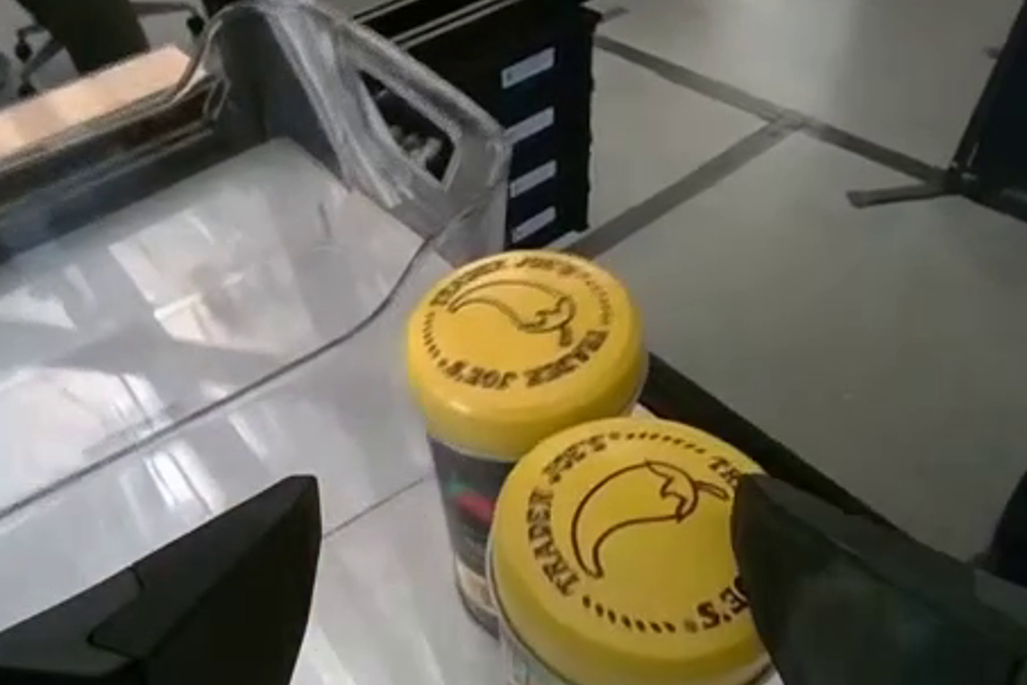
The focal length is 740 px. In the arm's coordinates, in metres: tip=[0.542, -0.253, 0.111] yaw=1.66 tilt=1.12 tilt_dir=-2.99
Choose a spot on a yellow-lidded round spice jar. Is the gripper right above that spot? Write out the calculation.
Yellow-lidded round spice jar: at (631, 640)
Going straight down, the gripper lands at: (538, 538)
Gap right in the picture: about 0.012 m
Gap up in the picture: about -0.017 m
Picture right, in the arm's axes = (cos(yaw), sin(yaw)) = (cos(1.66), sin(1.66)) = (-0.089, 0.996)
Picture up, in the arm's axes = (-sin(yaw), cos(yaw)) = (-0.996, -0.089)
Move = gap right * picture right + gap up * picture up = 0.012 * (-0.089, 0.996) + (-0.017) * (-0.996, -0.089) = (0.016, 0.013) m
Target = tip + move = (0.542, -0.253) + (0.016, 0.013) = (0.558, -0.240) m
Length of the move = sqrt(0.016^2 + 0.013^2) = 0.021 m
Lined up (within 0.02 m)? 0.021 >= 0.02, so no
